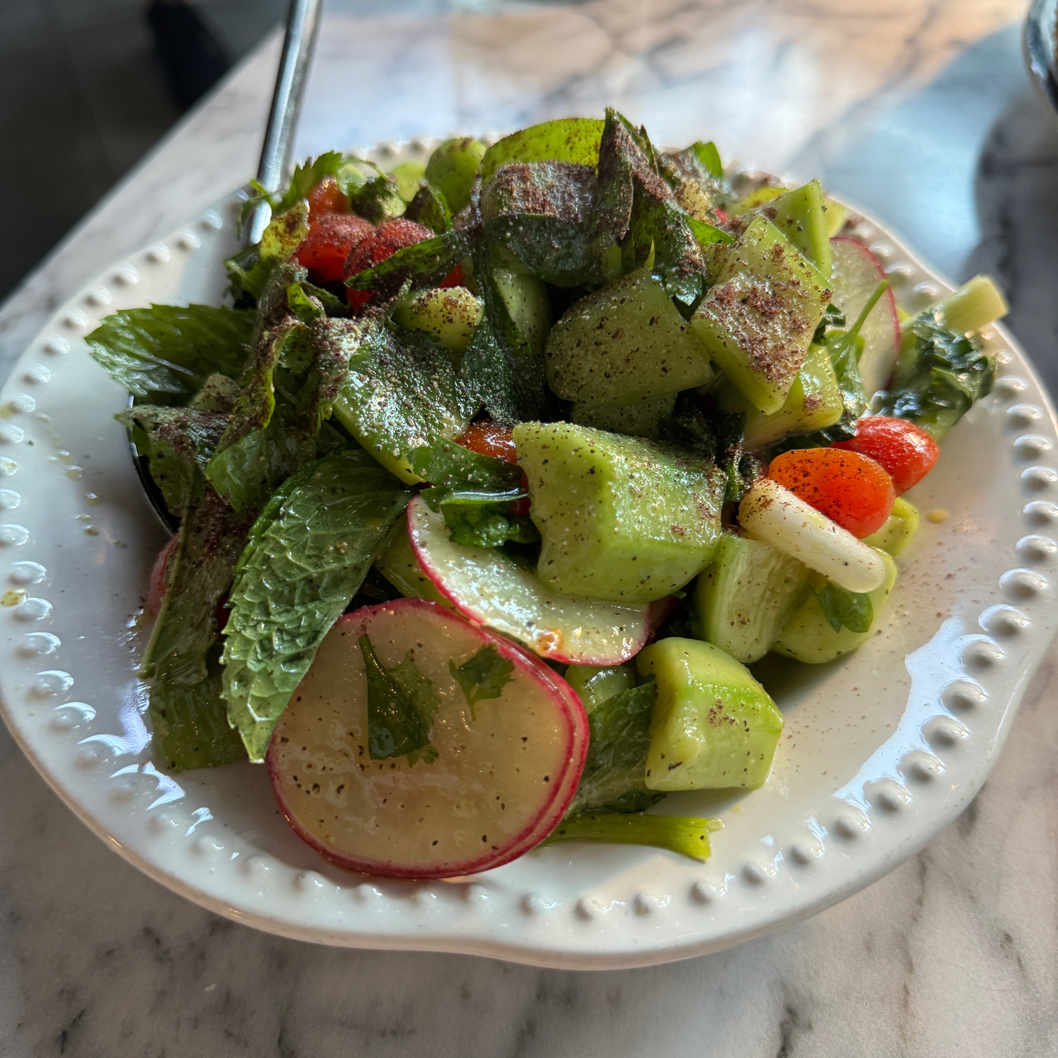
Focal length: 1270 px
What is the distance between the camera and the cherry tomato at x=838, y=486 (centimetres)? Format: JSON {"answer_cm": 20.8}
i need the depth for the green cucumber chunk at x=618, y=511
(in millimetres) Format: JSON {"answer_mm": 186}
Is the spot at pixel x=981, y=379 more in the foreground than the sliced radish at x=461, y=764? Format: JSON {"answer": false}
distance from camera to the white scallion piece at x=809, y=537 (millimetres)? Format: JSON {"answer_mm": 199}
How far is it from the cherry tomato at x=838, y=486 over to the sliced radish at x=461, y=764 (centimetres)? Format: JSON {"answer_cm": 7.7}
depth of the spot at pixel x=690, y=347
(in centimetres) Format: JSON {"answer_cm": 20.5}
